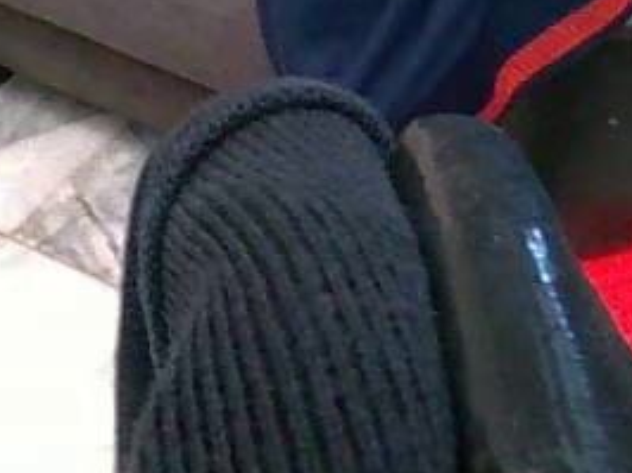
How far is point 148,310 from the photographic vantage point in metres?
0.076

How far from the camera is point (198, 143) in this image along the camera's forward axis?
81mm

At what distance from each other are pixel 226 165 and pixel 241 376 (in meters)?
0.023

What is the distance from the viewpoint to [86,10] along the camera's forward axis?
3.382 ft

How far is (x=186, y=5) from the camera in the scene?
934 millimetres

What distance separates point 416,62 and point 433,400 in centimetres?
33.0

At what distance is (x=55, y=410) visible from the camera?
1.006 meters

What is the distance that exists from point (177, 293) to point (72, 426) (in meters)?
0.969

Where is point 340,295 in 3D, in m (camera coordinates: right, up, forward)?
(0.002, -0.004, 0.063)

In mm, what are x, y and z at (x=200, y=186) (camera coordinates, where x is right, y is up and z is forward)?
(-9, 4, 77)

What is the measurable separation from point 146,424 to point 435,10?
325mm

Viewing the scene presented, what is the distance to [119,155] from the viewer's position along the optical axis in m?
1.286

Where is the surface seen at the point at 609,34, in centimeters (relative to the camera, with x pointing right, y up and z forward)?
(12.2, 8.4, 41.1)

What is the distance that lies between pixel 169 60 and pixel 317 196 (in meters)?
0.967

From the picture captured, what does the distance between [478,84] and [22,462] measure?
0.729 meters

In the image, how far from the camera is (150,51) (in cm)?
102.0

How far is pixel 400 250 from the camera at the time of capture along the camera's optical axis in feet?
0.227

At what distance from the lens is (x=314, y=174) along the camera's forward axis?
2.98 inches
